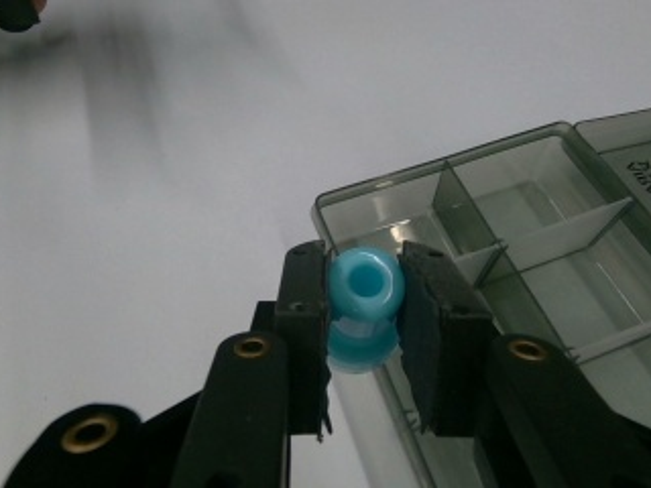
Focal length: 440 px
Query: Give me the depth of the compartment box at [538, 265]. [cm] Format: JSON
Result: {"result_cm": 22.0}
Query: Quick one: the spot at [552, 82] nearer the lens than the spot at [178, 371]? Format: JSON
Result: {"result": false}
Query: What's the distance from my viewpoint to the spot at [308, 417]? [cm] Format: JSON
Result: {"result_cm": 7.0}
